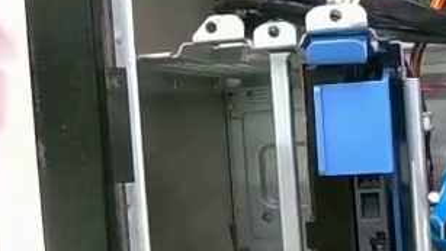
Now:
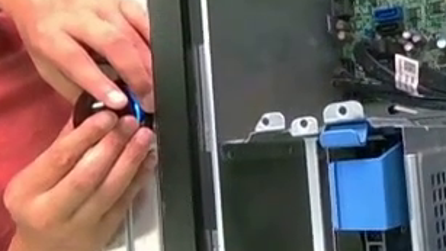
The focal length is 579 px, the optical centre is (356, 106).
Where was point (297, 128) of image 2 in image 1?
[262, 38]
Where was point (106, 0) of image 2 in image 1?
out of view
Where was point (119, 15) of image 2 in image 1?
out of view
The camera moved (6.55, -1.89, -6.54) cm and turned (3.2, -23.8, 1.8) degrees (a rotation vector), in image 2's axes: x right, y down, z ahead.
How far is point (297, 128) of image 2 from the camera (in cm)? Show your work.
Match in image 1: (262, 38)
Lens distortion: small
Without the rotation = (262, 38) rotated by (-3.2, 23.8, -1.8) degrees = (505, 69)
Shift in x = 505 - 297 = 208 px
Pixels from centre = 505 - 356 = 149 px
Depth = (focal length * move right - pixels from centre * move ahead) / shift = (579 * 6.55 - 149 * (-6.54)) / 208 = (3792.45 - (-974.46)) / 208 = 4766.91 / 208 = 22.9 cm
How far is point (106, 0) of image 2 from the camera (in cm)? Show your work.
Match in image 1: out of view, so can't triangulate
Estimated depth ~ 47.5 cm
